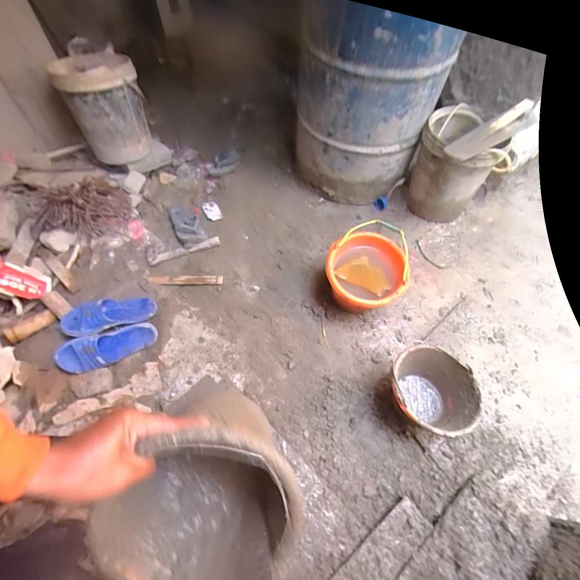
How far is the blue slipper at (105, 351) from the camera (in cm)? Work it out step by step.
Opposite edges: (55, 362), (157, 336)
Real size across the view ≈ 35.0 cm
Size in the image = √((157 − 55)² + (362 − 336)²) = 105 px
Focal length ≈ 310 px
Distance from the camera = focal length × real size ÷ size in the image = 310 × 35.0 ÷ 105 = 103.3 cm
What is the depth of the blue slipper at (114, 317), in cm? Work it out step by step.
Opposite edges: (59, 325), (156, 302)
Real size across the view ≈ 34.3 cm
Size in the image = √((156 − 59)² + (325 − 302)²) = 100 px
Distance from the camera = focal length × real size ÷ size in the image = 310 × 34.3 ÷ 100 = 106.3 cm
